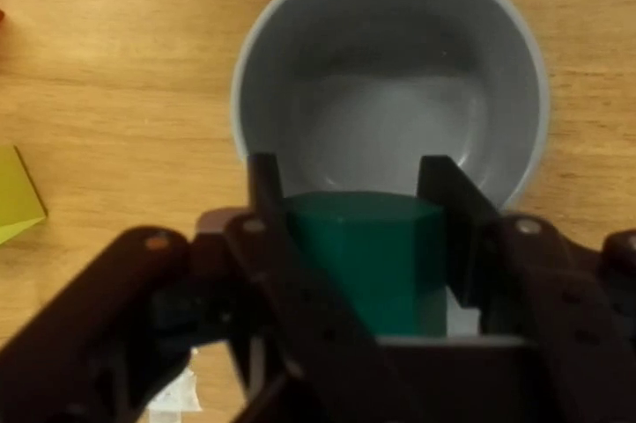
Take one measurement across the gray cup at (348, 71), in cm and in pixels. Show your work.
Actual span ≈ 8.4 cm
Edges: (236, 66), (546, 82)
Span in pixels = √((546 − 236)² + (82 − 66)²) = 310 px
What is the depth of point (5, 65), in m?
0.275
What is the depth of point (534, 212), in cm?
22.1
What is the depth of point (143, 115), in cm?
25.8
